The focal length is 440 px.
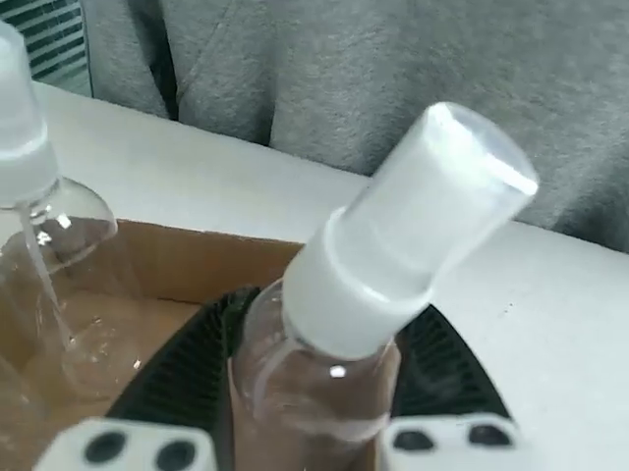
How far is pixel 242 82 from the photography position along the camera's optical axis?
0.327 meters

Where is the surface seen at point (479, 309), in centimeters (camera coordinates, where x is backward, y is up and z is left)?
(-25.2, -4.2, -8.8)

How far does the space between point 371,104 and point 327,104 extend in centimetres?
3.1

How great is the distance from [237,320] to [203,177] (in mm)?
210

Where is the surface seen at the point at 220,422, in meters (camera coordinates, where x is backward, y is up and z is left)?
(-0.087, -0.037, 0.020)

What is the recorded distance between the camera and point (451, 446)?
0.240 feet

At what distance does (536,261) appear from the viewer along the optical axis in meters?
0.284

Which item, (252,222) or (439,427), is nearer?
(439,427)

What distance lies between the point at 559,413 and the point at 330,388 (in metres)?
0.160

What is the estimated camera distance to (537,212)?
309 millimetres

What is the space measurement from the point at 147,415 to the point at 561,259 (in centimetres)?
27.9

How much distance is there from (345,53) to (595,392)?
0.236m

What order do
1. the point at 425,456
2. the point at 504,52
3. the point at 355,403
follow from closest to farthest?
the point at 425,456 → the point at 355,403 → the point at 504,52

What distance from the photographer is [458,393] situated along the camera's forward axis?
0.088 meters

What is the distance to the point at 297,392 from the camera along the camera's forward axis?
0.357ft

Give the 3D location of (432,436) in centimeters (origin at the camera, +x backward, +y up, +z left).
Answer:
(-7.5, -3.4, -1.9)

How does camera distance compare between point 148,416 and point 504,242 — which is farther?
point 504,242

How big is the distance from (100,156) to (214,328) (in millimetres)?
255

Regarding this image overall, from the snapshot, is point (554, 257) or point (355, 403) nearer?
point (355, 403)

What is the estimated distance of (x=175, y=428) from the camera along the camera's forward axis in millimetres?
78

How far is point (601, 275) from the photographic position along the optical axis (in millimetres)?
284

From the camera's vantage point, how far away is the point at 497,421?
80 millimetres

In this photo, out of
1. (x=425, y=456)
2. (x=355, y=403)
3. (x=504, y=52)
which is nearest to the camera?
(x=425, y=456)
